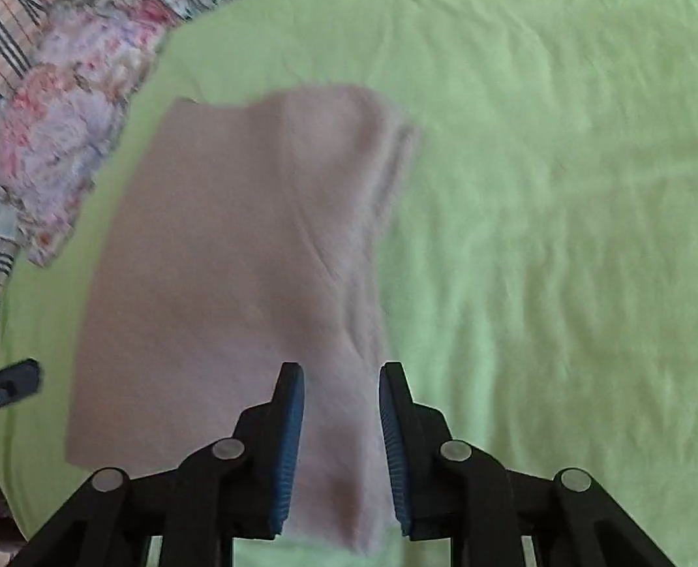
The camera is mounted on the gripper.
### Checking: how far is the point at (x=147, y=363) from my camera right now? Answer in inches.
8.4 inches

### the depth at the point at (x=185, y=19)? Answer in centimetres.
48.2 centimetres

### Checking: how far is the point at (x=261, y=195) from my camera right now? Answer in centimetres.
22.8 centimetres

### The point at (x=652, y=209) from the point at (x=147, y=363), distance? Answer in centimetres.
30.7 centimetres

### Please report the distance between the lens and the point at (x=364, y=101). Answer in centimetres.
24.4 centimetres

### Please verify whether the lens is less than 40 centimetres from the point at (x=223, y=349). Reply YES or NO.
YES

